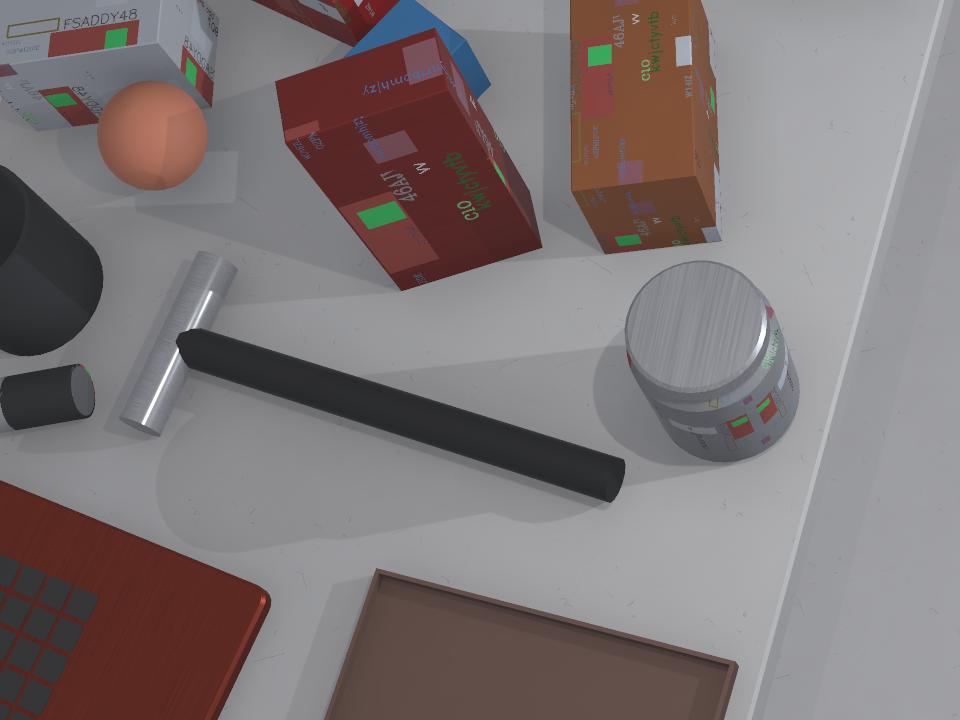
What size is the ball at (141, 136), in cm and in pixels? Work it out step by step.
Actual size ≈ 6.5 cm
Opposite edges: (97, 136), (207, 136)
Apparent size = 207 − 97 = 110 px
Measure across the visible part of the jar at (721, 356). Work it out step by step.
Actual size ≈ 7.4 cm
Opposite edges: (645, 395), (779, 327)
Apparent size = √((779 − 645)² + (395 − 327)²) = 150 px
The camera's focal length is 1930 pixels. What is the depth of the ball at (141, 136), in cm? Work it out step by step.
Distance = focal length × actual size / apparent size = 1930 × 6.5 / 110 = 114.0 cm
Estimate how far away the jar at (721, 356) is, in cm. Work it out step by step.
Distance = focal length × actual size / apparent size = 1930 × 7.4 / 150 = 95.2 cm
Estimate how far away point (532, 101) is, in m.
1.152
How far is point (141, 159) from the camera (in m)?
1.153
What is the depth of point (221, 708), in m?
1.058
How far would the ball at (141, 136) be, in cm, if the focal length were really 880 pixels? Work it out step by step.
Distance = focal length × actual size / apparent size = 880 × 6.5 / 110 = 52.0 cm
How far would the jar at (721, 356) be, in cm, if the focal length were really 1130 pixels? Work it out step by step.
Distance = focal length × actual size / apparent size = 1130 × 7.4 / 150 = 55.7 cm
